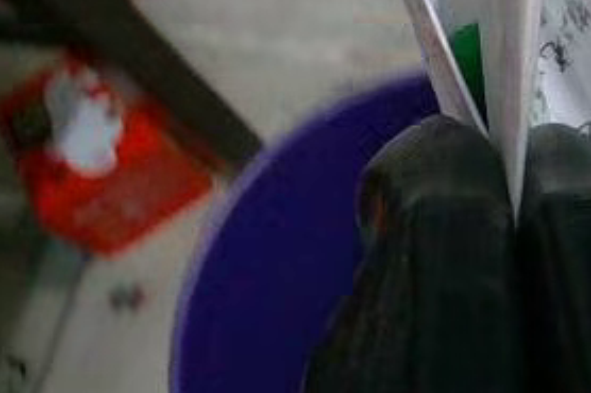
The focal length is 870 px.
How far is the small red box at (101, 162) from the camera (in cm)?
72.8
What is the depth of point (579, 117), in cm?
12.4
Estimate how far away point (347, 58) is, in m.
0.799
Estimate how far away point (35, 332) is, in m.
0.760
